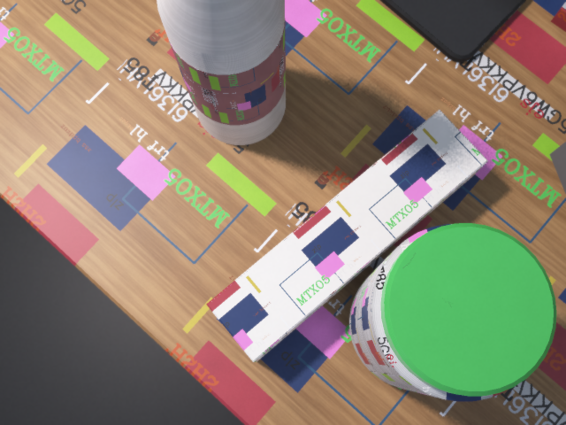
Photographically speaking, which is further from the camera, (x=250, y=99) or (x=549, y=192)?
(x=549, y=192)

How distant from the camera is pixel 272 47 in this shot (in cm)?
34.0

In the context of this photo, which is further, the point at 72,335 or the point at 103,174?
the point at 72,335

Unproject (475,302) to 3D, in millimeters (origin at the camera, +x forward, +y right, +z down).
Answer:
(290, 80, 37)

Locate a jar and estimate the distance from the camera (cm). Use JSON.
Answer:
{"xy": [455, 313], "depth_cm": 28.9}

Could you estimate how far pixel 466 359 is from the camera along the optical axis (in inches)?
11.24

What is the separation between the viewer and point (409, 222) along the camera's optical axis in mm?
404

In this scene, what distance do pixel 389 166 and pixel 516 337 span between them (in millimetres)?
150

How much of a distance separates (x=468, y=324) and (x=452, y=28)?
9.62 inches

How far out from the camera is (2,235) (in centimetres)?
106.4

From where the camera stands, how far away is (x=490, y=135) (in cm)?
45.5

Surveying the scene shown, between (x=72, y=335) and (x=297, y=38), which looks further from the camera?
(x=72, y=335)

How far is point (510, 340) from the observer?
287 mm

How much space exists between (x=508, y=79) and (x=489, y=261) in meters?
0.21

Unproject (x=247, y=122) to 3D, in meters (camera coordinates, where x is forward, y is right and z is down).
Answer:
(0.414, -0.021, -0.053)

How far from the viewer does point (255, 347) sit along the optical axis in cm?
39.0

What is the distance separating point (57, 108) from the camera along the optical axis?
0.46 meters

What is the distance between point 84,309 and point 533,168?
766mm
